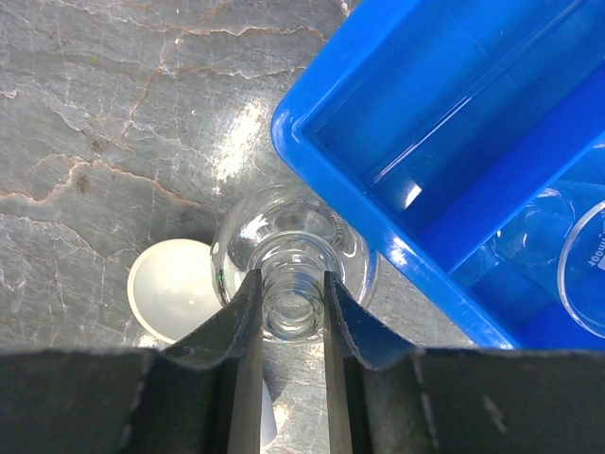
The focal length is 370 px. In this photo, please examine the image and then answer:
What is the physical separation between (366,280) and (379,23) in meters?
0.101

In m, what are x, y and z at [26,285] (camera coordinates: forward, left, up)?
(0.235, 0.176, -0.037)

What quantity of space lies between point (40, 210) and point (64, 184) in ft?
0.079

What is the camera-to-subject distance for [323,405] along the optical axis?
0.240 meters

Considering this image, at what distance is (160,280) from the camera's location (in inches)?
8.24

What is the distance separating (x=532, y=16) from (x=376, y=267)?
5.61 inches

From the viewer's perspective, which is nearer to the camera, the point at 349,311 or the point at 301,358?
the point at 349,311

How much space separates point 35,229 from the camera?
226 millimetres

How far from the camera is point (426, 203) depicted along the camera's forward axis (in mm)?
201

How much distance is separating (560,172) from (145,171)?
0.663 feet

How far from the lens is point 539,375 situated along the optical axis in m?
0.033

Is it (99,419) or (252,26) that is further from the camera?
(252,26)

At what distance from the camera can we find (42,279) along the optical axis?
233 mm

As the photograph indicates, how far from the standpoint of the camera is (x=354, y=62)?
0.113 meters

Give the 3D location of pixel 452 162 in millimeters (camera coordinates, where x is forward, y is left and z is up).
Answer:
(195, -80, 35)

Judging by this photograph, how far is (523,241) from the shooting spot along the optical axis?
201 mm

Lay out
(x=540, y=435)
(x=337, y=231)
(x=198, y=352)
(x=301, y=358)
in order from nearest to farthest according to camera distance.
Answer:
(x=540, y=435), (x=198, y=352), (x=337, y=231), (x=301, y=358)

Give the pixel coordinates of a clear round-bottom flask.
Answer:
[284,248]

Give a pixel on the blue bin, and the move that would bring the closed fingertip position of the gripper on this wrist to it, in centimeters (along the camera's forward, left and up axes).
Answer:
(454, 142), offset (4.4, -8.2, 6.6)
